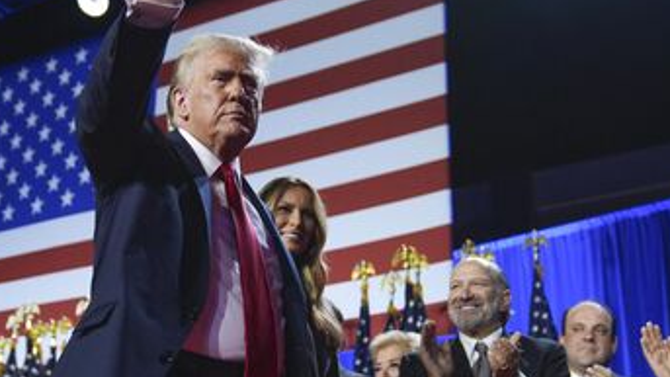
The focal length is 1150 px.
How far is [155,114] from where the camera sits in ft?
22.7

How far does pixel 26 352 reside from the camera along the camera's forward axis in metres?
6.91

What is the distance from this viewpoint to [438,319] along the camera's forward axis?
572cm

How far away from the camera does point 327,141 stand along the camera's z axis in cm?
640

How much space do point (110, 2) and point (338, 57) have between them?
1463 millimetres

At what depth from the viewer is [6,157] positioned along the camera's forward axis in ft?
25.3

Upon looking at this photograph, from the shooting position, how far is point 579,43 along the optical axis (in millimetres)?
7399

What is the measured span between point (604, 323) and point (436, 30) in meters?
2.49

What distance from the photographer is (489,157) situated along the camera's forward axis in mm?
7887

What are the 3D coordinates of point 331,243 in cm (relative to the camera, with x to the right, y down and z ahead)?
(-2, 29, 614)

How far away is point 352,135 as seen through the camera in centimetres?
632

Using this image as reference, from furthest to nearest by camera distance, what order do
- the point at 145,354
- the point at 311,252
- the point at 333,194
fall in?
the point at 333,194 → the point at 311,252 → the point at 145,354

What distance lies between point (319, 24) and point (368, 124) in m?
0.77

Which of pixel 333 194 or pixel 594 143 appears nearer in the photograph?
pixel 333 194

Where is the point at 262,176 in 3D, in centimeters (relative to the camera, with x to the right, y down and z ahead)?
(-41, -7, 649)

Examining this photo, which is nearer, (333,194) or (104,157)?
(104,157)

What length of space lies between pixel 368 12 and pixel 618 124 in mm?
1930

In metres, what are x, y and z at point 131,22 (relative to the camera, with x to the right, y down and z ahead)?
(-0.28, -0.23, 1.59)

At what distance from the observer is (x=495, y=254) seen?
7.36 meters

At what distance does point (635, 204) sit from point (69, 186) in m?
3.56

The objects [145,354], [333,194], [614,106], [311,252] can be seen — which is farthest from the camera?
[614,106]

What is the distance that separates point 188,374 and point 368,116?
4746 millimetres
